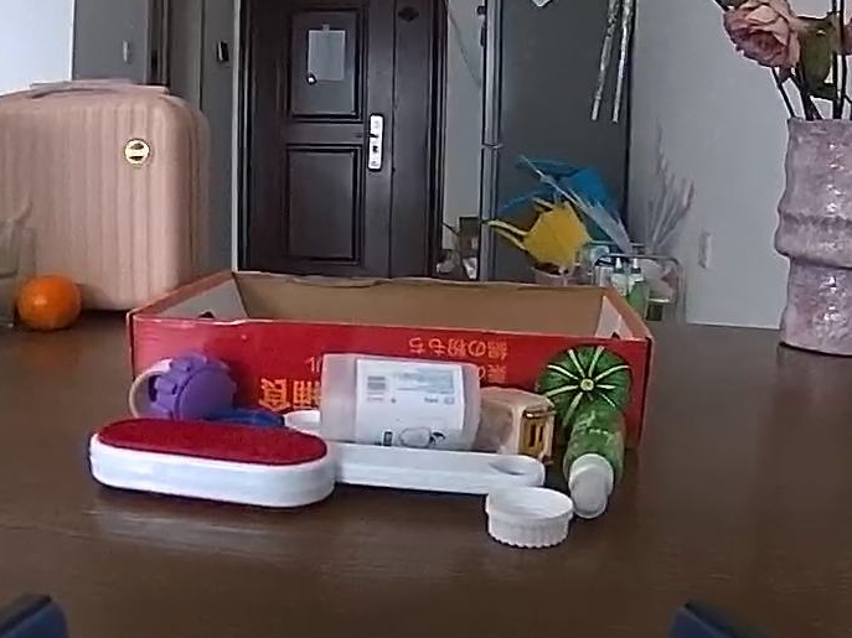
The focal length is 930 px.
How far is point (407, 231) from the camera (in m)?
5.22
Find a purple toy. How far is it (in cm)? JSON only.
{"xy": [189, 387], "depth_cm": 53.3}
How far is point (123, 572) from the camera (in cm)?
37.9
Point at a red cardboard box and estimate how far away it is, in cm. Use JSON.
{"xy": [246, 347], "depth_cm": 57.2}
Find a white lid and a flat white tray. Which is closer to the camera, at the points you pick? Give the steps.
White lid: at (527, 517), depth ≈ 41.3 cm
Flat white tray: at (443, 472), depth ≈ 45.9 cm
Depths: 41.3 < 45.9
Closer: white lid
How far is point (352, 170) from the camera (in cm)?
516.2
